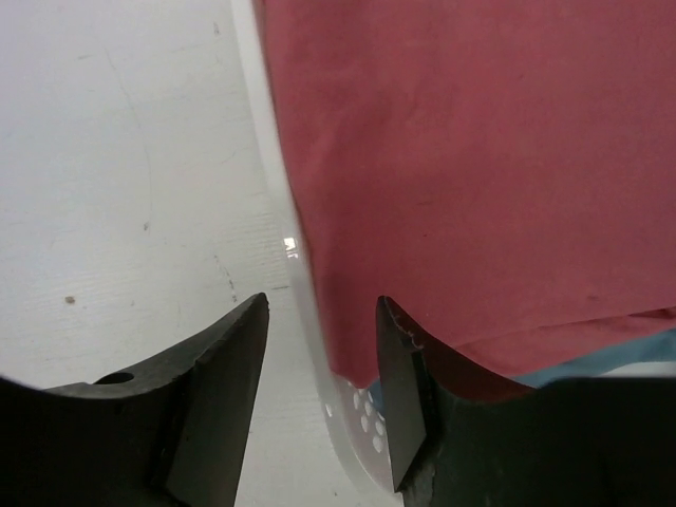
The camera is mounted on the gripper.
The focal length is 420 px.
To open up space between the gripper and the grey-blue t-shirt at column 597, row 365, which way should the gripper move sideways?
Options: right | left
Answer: left
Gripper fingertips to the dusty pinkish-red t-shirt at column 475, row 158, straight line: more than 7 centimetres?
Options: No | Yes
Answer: Yes
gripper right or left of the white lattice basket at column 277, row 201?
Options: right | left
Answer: right
